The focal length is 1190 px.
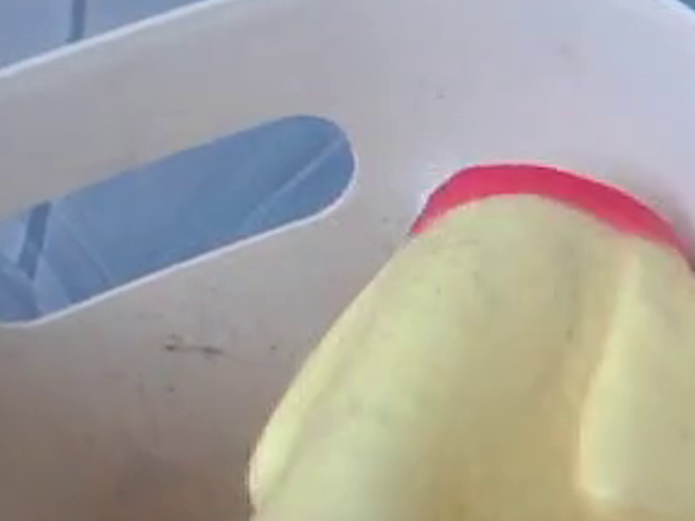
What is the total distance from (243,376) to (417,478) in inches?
4.25

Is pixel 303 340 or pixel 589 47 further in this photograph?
pixel 303 340

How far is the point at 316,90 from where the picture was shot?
221 millimetres

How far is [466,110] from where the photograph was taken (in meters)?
0.222

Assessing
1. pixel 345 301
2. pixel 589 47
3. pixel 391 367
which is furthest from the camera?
pixel 345 301

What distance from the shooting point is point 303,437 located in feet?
0.583

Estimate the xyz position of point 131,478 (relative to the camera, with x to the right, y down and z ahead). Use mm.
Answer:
(-49, 50, 271)

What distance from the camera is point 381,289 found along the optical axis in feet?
0.651

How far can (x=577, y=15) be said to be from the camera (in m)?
0.200

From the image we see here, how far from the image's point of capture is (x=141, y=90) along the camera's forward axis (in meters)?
0.211

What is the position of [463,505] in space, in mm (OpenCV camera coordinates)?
(15, 33, 156)

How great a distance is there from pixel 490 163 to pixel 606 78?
0.033 meters

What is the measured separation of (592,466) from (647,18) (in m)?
0.072

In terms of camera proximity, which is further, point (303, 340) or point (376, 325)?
point (303, 340)

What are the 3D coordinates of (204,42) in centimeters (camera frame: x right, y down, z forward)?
(-2.4, -3.7, 21.0)

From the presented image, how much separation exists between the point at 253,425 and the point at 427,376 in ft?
0.353

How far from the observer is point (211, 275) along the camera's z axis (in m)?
0.240

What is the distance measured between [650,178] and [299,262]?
3.03 inches

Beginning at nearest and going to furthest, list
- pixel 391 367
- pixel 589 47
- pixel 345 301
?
pixel 391 367
pixel 589 47
pixel 345 301

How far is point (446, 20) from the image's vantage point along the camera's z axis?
212 millimetres

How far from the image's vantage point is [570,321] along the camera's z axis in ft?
0.594

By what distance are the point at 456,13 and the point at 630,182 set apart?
4.2cm
